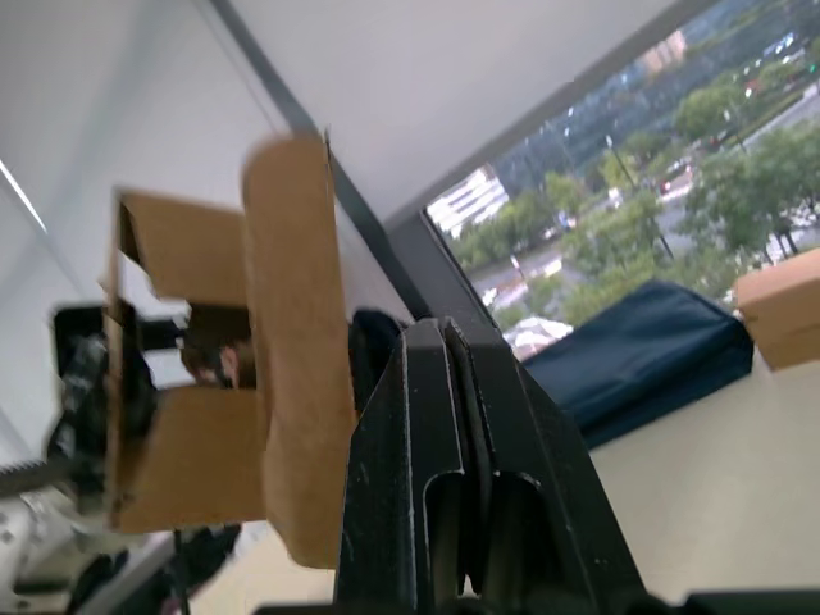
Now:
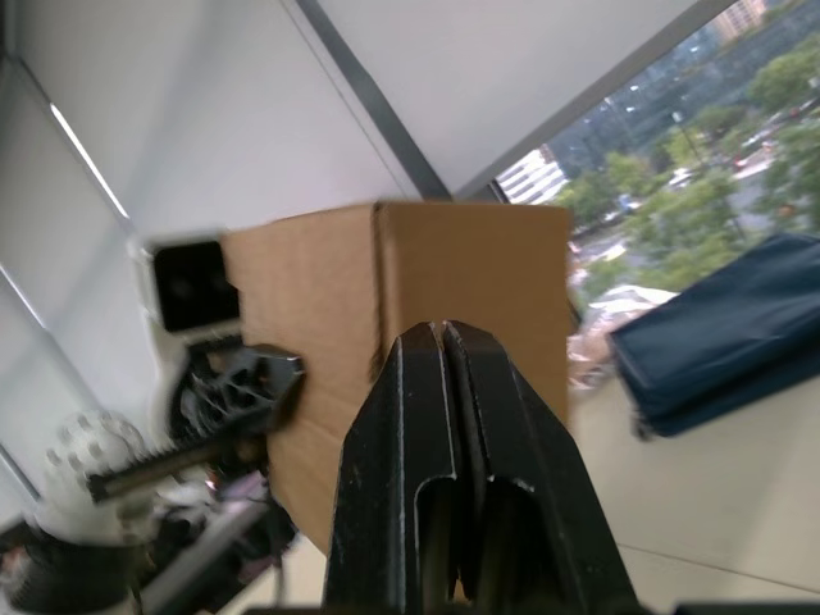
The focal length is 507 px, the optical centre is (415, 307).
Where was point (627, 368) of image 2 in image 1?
hidden
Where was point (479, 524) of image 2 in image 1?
on the gripper
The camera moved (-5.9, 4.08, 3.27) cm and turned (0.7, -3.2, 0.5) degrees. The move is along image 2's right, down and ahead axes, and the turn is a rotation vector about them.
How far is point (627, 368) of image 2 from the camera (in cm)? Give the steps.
Same point in image 1: hidden, so can't triangulate
Depth ≈ 49.0 cm
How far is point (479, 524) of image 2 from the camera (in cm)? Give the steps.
Same point in image 1: it moves with the camera, so can't triangulate
Depth ≈ 6.2 cm
